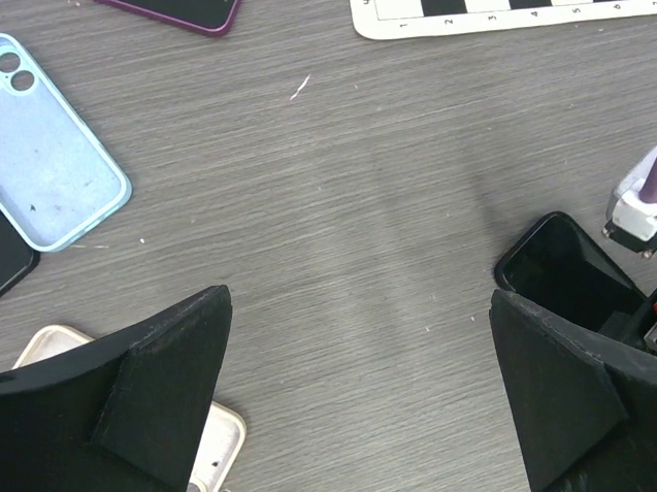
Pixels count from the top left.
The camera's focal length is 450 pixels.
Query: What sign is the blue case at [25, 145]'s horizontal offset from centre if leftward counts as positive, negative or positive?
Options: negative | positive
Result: positive
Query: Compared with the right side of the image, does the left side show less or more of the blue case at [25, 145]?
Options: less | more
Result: more
